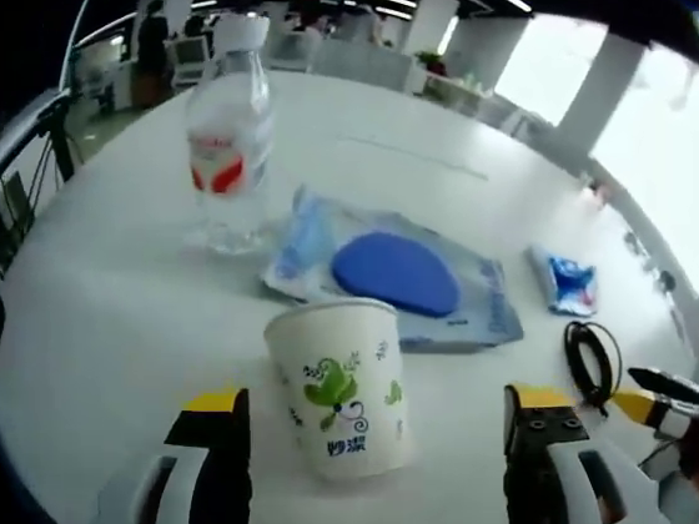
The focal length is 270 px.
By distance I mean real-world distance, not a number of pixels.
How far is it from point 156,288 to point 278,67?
2.48m

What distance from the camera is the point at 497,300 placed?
0.21 metres

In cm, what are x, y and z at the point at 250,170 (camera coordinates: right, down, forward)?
(-6.4, -5.9, 15.5)

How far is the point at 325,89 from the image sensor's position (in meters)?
0.64

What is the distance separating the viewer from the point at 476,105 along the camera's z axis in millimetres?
2340

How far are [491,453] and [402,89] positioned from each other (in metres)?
1.34

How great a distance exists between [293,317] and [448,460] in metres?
0.14

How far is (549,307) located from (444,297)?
6.50 inches

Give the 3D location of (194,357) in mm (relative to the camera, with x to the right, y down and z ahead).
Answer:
(-105, 61, 146)

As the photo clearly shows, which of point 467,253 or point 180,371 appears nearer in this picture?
point 180,371

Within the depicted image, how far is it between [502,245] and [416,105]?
64.9 centimetres

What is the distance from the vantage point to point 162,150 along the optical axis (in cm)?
29.9

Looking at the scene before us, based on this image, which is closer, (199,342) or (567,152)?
(199,342)

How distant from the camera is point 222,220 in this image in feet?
0.58

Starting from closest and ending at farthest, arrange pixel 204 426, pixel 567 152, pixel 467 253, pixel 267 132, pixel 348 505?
pixel 204 426
pixel 348 505
pixel 267 132
pixel 467 253
pixel 567 152

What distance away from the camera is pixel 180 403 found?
4.86 inches

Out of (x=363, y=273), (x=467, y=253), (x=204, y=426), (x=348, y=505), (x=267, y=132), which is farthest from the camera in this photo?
(x=467, y=253)

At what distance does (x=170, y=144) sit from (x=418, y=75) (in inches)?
126.36

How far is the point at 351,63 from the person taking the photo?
1.00m

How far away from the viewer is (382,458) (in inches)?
3.46

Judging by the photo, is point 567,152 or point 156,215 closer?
point 156,215

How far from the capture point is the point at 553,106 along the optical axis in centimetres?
200.8

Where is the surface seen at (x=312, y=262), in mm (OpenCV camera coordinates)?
(-29, 0, 209)
